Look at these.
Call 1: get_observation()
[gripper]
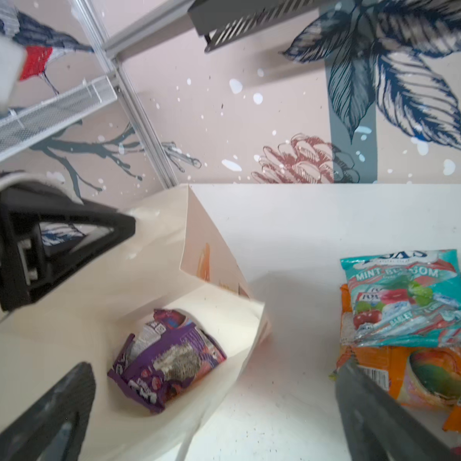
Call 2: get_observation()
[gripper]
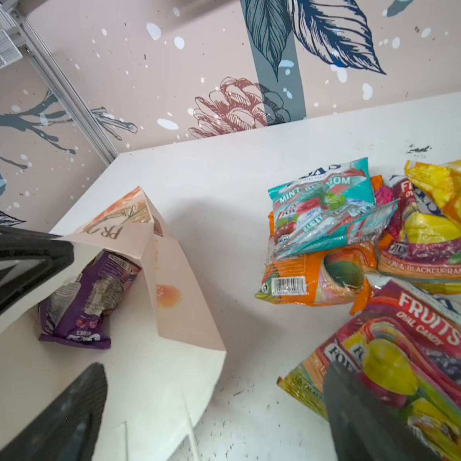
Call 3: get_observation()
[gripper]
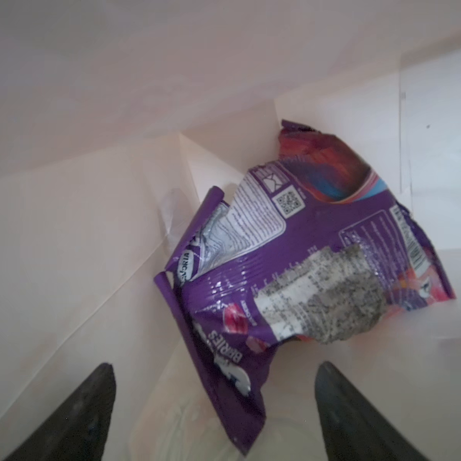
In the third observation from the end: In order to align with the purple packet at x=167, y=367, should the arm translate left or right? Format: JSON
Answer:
{"value": "left"}
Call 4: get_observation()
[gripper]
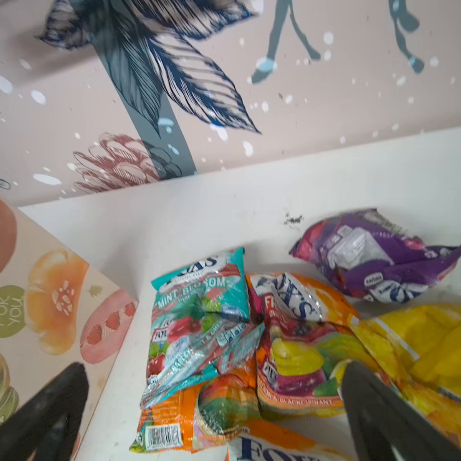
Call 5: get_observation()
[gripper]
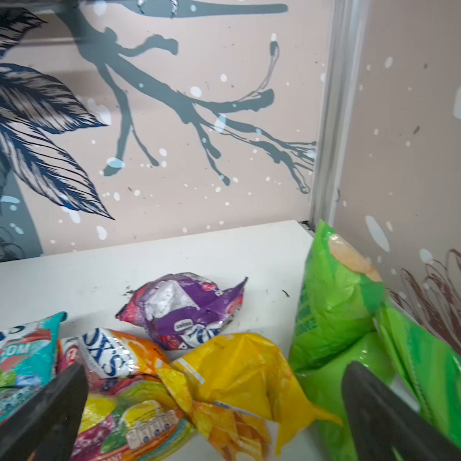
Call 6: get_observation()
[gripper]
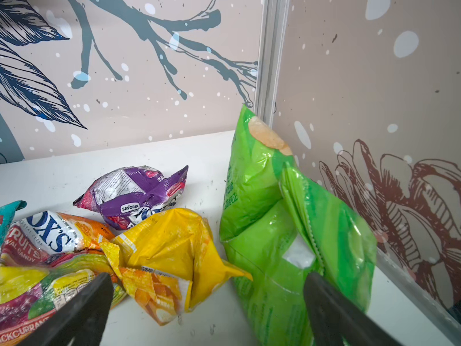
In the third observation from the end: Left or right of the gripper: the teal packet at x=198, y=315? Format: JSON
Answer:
{"value": "left"}
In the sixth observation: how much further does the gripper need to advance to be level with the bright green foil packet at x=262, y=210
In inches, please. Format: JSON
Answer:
{"value_in": 3.2}
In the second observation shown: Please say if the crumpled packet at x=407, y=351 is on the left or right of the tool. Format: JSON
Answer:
{"value": "right"}
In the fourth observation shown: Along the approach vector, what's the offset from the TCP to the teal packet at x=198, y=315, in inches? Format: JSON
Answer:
{"value_in": 5.4}
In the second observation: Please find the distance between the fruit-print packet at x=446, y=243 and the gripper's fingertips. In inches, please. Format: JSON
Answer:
{"value_in": 9.4}
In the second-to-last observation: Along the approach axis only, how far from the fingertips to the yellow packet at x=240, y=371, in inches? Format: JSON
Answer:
{"value_in": 3.0}
